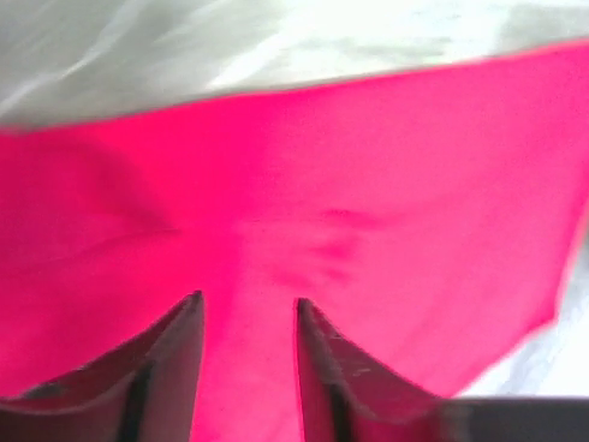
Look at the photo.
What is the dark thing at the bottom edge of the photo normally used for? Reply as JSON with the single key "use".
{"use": "gripping and picking things up"}
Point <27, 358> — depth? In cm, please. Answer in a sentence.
I'd say 17 cm.
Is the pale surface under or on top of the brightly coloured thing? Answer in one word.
Under
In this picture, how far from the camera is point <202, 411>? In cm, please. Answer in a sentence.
The camera is 26 cm from point <202, 411>.
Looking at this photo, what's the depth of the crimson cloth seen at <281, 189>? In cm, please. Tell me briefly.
Somewhere near 25 cm.
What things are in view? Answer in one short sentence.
A bright pinkish-red cloth, a pale greyish surface and two dark gripper fingers are in view.
